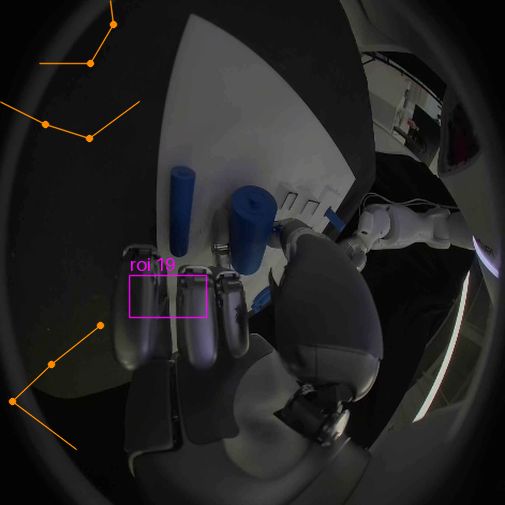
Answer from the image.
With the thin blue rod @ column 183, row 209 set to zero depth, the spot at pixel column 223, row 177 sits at 2.0 centimetres.
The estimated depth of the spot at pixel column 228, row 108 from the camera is 7.1 centimetres.
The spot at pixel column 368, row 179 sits 39.1 centimetres from the camera.
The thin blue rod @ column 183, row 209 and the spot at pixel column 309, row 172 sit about 14.7 centimetres from each other.
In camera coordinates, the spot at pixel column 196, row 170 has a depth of 8.5 centimetres.
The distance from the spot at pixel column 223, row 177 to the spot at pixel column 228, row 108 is 4.0 centimetres.
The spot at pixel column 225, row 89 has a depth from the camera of 6.2 centimetres.
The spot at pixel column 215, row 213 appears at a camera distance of 11.7 centimetres.
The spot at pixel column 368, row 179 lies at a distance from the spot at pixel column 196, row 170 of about 56.3 centimetres.
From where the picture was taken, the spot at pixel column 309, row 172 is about 15.9 centimetres away.
